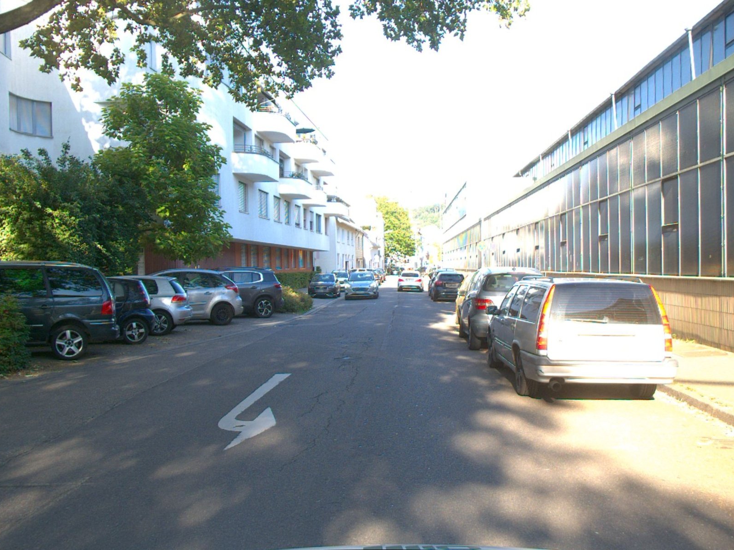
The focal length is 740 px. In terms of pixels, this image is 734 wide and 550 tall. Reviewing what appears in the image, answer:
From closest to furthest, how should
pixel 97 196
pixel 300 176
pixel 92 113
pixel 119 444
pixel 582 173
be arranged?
pixel 119 444 < pixel 582 173 < pixel 97 196 < pixel 92 113 < pixel 300 176

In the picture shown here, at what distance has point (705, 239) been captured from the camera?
13.2 meters

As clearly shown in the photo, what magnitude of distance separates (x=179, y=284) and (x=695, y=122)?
12.9m

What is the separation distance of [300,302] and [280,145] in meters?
21.8

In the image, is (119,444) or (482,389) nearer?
(119,444)

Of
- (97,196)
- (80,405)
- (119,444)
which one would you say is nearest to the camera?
(119,444)

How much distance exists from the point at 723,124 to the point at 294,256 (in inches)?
2010

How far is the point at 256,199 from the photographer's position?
140 ft

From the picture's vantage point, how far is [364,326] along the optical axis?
19.9 meters

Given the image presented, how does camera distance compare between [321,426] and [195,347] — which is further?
[195,347]

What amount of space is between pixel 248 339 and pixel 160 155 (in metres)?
15.1

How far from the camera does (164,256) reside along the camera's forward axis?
115 feet

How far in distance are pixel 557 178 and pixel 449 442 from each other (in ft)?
67.3

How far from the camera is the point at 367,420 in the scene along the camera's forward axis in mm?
7237

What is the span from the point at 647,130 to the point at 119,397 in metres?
12.3

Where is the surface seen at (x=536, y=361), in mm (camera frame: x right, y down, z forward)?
(1919, 934, 8365)

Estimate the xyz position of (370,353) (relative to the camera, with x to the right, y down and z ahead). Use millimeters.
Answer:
(62, 1325, 13127)

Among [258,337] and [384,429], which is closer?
[384,429]

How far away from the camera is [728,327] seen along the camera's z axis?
12030 mm

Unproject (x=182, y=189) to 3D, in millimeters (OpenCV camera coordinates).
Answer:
(-7028, -3139, 28427)

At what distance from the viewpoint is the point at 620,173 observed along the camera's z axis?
18.2 m

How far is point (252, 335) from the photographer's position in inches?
724

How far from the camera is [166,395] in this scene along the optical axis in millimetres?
9312
